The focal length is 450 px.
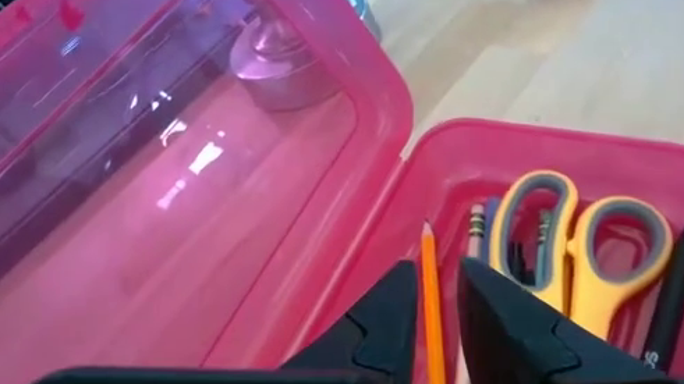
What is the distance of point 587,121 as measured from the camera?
25.3 centimetres

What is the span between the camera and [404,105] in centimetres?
25.1

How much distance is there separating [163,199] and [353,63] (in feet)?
0.69

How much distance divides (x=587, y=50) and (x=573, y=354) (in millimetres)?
290

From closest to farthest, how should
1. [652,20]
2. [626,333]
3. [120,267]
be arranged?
[626,333] → [652,20] → [120,267]

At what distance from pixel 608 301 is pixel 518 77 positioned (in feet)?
0.59

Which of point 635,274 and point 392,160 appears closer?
point 635,274

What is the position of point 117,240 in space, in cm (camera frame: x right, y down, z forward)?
(-17.2, 3.7, 36.2)

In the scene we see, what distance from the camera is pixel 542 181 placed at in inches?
8.39

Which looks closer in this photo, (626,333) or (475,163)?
(626,333)

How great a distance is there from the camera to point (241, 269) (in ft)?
0.95

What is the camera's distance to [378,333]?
68 millimetres

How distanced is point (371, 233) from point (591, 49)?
0.651 ft

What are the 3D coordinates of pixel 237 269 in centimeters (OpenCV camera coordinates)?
(-6.5, 4.9, 29.2)

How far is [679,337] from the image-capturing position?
0.523 ft

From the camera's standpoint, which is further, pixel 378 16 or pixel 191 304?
pixel 378 16

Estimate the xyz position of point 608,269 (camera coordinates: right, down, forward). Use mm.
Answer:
(118, 34, 189)

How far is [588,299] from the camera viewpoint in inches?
6.81

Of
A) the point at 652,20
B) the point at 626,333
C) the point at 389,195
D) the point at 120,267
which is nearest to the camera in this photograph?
the point at 626,333

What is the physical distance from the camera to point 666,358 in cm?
15.4

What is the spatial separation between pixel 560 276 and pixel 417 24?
0.909 feet

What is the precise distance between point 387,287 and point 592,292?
0.426 ft

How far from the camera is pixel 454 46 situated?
1.147 feet
